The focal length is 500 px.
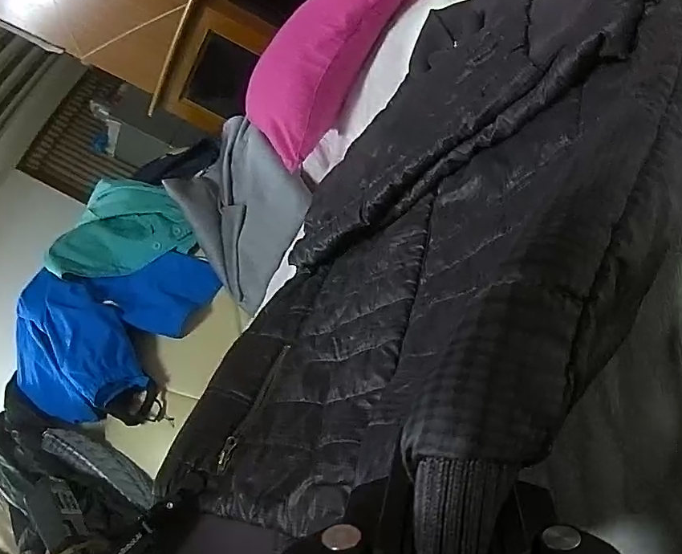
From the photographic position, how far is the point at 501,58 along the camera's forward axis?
33.7 centimetres

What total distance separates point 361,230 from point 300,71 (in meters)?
0.381

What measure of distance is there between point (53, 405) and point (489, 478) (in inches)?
40.32

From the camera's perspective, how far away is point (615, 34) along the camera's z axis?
0.228m

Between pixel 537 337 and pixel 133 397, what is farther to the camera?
pixel 133 397

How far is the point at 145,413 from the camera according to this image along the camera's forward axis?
2.686 feet

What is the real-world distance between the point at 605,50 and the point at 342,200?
1.041ft

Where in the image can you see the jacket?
[475,269]

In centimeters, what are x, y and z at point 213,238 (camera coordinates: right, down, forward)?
(-25.6, -7.9, 96.5)

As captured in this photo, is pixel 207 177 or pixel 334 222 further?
pixel 207 177

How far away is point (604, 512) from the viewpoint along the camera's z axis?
0.528 ft

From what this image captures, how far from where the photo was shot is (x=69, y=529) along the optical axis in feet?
1.020

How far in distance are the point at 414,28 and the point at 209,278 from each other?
577 mm

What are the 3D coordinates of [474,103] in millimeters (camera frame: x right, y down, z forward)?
(94, -130, 341)

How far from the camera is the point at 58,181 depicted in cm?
378.4

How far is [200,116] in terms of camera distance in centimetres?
130.8

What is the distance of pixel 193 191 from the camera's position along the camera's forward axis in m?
1.015

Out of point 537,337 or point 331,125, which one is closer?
point 537,337
